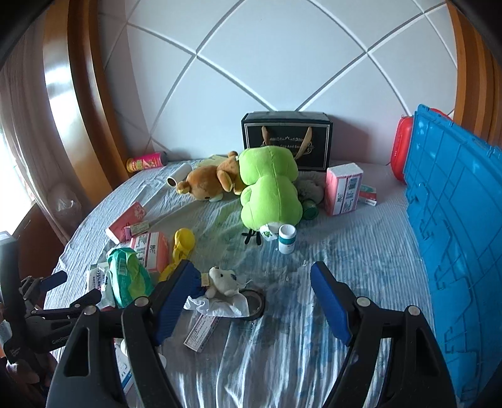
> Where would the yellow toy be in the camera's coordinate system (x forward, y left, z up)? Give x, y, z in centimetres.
(39.7, 14.4, -7.2)
